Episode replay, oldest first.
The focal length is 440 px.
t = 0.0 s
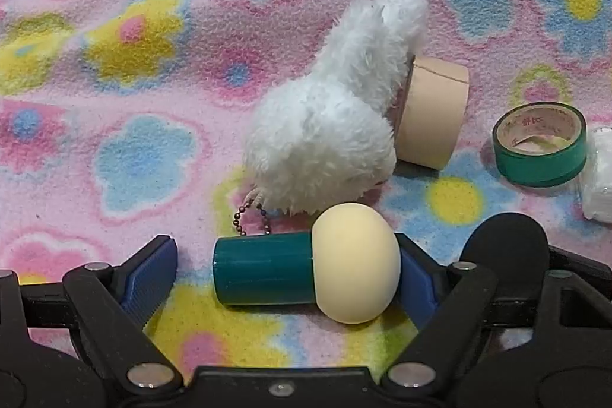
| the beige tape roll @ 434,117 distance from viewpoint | 7 inches |
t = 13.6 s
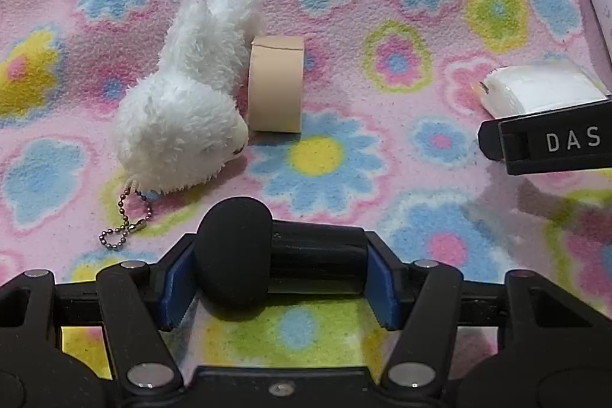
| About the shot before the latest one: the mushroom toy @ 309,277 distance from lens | 5 inches |
